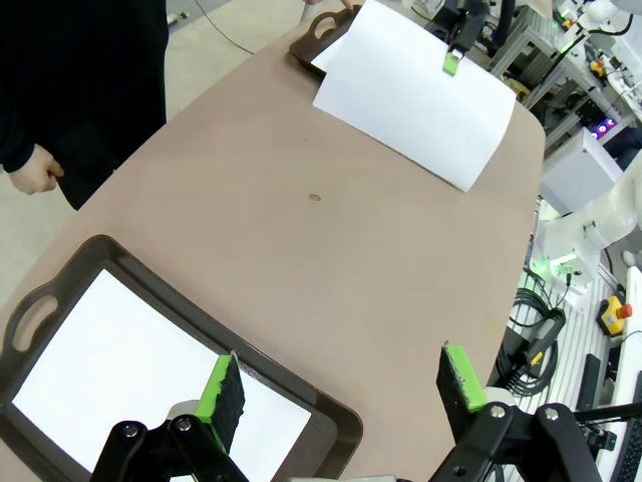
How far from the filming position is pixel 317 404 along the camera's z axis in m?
0.39

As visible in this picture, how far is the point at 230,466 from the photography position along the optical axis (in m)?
0.08

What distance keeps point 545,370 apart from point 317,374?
0.58 metres

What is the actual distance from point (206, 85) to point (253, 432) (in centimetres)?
172.3

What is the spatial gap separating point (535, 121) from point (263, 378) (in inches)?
34.33

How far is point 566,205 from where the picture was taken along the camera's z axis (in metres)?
2.08

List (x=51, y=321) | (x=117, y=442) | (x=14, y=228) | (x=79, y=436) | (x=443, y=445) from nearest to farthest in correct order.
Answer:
(x=117, y=442) < (x=79, y=436) < (x=51, y=321) < (x=443, y=445) < (x=14, y=228)

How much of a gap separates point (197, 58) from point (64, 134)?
148.1 centimetres

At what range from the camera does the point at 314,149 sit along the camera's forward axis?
0.53 metres

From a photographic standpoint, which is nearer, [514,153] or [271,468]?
[271,468]

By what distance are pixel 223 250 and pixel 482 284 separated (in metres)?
0.39

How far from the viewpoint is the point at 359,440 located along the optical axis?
37.0 cm

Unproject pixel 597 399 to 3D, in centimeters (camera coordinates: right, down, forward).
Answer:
(73.5, 40.5, 69.2)

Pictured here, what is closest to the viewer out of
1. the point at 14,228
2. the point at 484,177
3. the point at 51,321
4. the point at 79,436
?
the point at 79,436

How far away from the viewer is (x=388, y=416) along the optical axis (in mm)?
416

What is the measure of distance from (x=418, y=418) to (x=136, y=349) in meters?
0.36

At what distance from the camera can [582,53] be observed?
1.61 m

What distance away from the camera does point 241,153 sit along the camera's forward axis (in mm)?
495

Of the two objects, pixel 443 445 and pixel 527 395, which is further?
pixel 527 395

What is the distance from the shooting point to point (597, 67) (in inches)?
67.27

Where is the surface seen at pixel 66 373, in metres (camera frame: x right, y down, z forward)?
(-0.289, 0.145, 0.324)

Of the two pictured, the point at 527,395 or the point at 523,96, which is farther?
the point at 523,96

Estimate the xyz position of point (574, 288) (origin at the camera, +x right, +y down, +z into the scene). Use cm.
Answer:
(66.1, 11.0, 77.3)
